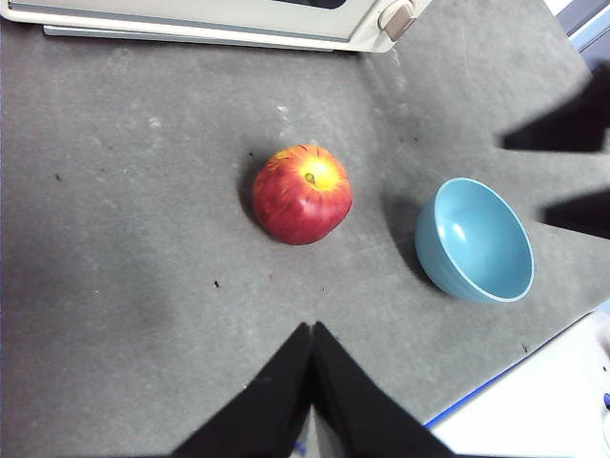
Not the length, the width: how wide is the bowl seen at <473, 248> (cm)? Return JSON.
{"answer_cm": 11.3}
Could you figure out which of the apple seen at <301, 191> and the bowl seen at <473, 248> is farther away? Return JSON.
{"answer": "bowl"}
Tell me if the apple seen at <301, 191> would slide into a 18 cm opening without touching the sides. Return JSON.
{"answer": true}
